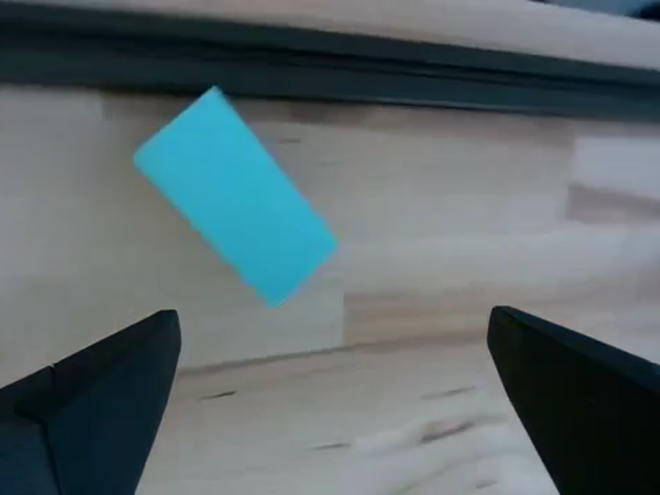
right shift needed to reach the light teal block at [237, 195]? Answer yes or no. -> No.
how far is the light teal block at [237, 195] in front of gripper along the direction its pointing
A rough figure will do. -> 3 cm.
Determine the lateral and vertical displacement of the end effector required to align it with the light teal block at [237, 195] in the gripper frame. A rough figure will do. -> 3 cm to the left and 3 cm up.
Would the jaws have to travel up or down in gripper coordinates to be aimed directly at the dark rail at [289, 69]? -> Up.
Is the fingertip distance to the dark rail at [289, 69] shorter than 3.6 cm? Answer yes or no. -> No.
